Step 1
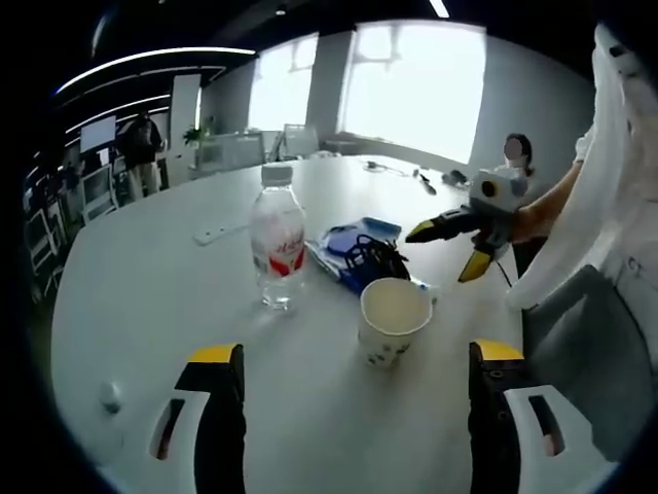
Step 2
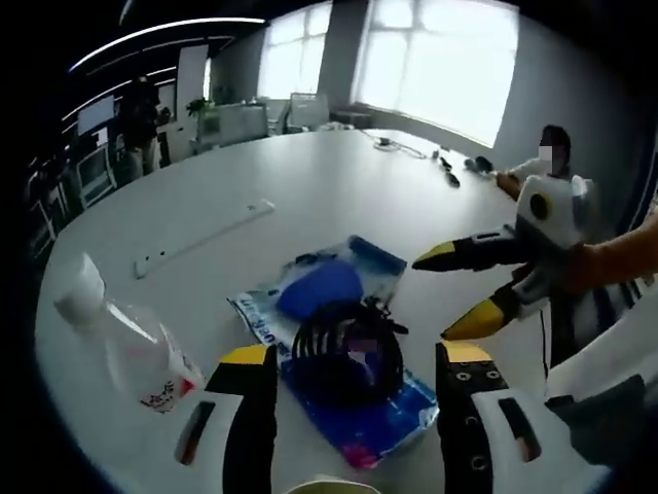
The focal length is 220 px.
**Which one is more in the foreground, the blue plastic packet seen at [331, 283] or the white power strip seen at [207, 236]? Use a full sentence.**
The nearer to the camera, of the blue plastic packet seen at [331, 283] and the white power strip seen at [207, 236], is the blue plastic packet.

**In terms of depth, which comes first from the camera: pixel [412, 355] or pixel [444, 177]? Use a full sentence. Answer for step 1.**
Of pixel [412, 355] and pixel [444, 177], the one in front from the camera's view is pixel [412, 355].

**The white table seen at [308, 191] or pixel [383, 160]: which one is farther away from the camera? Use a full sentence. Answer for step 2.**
Comparing pixel [383, 160] and the white table seen at [308, 191], the more distant object is pixel [383, 160].

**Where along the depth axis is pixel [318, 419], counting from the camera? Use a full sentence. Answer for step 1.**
By my estimate, pixel [318, 419] is 0.5 ft from the camera.

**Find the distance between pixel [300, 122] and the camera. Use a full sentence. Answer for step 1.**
Pixel [300, 122] has a depth from the camera of 9.7 ft.

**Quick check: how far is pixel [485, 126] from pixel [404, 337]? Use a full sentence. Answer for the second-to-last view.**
The Euclidean distance from pixel [485, 126] to pixel [404, 337] measures 7.8 ft.

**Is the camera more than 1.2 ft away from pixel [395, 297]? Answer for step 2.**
nope

